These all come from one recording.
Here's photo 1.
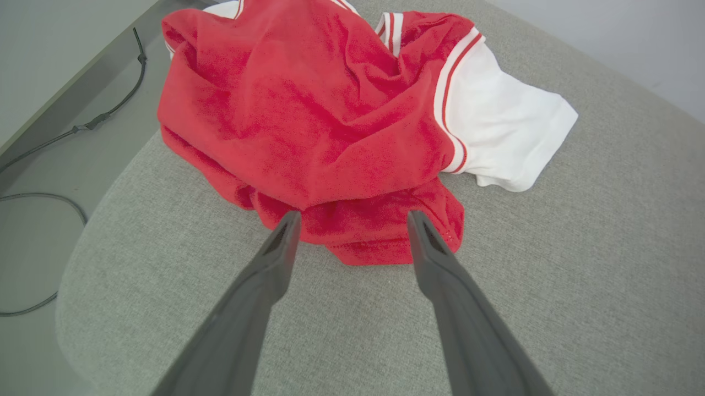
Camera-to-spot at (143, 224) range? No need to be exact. 183 millimetres
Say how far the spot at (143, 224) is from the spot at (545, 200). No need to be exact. 286 millimetres
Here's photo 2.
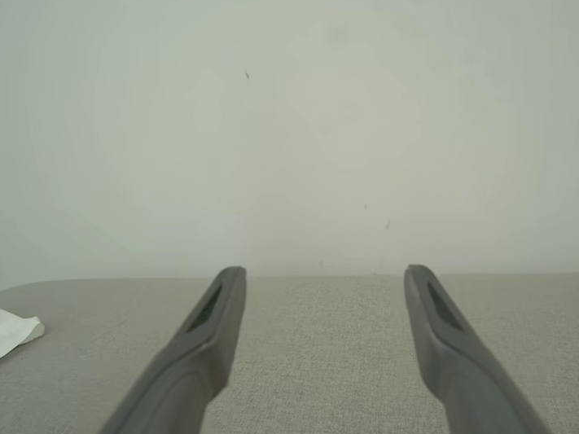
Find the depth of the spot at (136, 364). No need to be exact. 366 millimetres
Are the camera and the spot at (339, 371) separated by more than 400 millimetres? no
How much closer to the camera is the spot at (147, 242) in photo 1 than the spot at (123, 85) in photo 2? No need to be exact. 454 millimetres
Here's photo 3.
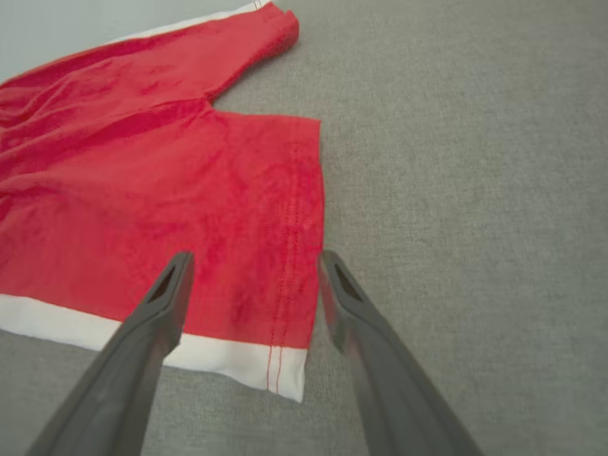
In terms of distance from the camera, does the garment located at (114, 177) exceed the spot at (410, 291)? yes
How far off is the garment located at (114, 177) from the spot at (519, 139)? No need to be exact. 231 millimetres
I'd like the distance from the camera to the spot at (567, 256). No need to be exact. 142 millimetres
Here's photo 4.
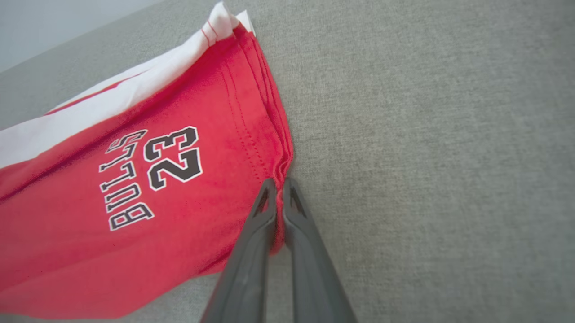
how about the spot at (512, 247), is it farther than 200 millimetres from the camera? no
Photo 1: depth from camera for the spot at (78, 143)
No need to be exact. 544 millimetres
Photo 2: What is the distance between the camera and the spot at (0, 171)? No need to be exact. 776 millimetres
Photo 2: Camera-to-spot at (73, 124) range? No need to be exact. 686 millimetres
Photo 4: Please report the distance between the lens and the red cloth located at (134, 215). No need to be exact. 110 millimetres
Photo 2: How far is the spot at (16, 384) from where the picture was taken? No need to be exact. 376 millimetres
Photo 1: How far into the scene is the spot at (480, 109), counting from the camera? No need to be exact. 208 millimetres
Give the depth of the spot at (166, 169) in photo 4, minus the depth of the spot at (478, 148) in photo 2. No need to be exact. -398 millimetres
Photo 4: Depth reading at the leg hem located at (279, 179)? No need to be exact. 100 millimetres
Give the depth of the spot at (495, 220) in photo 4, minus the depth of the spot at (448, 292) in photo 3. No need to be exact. -63 millimetres
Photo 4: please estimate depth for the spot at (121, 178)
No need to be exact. 117 millimetres
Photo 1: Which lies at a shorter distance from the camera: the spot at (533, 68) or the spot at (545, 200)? the spot at (545, 200)
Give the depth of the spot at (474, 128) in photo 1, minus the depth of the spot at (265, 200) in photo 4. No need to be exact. 110 millimetres
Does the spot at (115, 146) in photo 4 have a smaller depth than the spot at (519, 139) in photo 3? yes
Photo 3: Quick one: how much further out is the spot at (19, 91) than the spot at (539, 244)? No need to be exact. 101 millimetres
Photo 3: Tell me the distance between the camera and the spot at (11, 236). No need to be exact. 180 millimetres
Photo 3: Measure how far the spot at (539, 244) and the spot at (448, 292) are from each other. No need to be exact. 46 millimetres
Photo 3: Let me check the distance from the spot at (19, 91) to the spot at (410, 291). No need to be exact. 361 millimetres
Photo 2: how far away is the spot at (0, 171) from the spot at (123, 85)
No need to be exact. 332 millimetres
